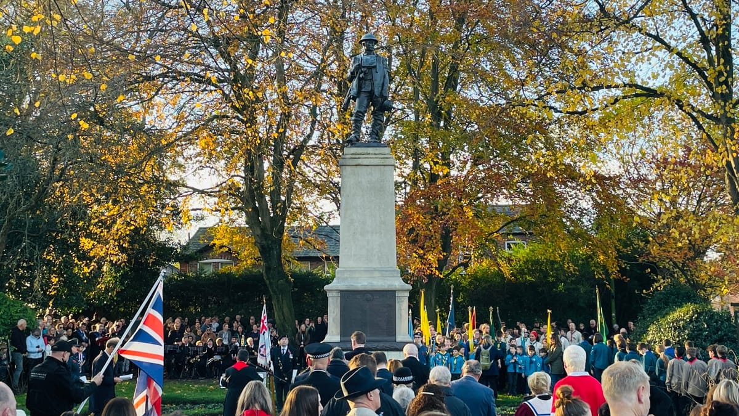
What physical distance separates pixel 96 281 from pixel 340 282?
17.2 m

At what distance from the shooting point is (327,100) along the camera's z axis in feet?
72.0

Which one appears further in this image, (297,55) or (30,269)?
(30,269)

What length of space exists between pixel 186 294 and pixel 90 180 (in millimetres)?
12740

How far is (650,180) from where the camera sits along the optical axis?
3269cm

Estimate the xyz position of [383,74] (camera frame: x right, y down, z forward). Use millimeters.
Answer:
(260, -2497, 14719)

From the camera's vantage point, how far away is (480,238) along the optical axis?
24.8 meters

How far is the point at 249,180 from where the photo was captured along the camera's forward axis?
22.9 metres

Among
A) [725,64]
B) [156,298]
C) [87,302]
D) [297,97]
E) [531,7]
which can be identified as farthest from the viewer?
[87,302]

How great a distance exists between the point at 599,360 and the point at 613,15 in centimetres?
769

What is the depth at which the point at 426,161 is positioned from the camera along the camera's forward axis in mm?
24594

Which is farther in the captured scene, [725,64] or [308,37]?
[308,37]

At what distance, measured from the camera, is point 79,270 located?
27.0m

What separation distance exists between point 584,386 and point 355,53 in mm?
15957

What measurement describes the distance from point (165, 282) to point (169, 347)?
29.3 feet

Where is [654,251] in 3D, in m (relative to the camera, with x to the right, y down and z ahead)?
(10.69, 1.64, 29.38)

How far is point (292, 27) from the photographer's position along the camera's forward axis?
20438 mm

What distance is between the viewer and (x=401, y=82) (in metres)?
26.4

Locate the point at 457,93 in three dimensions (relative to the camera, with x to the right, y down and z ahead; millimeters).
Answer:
(2884, -3764, 25766)

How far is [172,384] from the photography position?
20766mm

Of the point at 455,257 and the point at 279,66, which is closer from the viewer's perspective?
the point at 279,66

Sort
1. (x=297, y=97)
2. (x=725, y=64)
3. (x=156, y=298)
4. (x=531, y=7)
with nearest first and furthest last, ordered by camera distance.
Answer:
(x=156, y=298) → (x=725, y=64) → (x=297, y=97) → (x=531, y=7)

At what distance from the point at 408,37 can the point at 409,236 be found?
20.5 feet
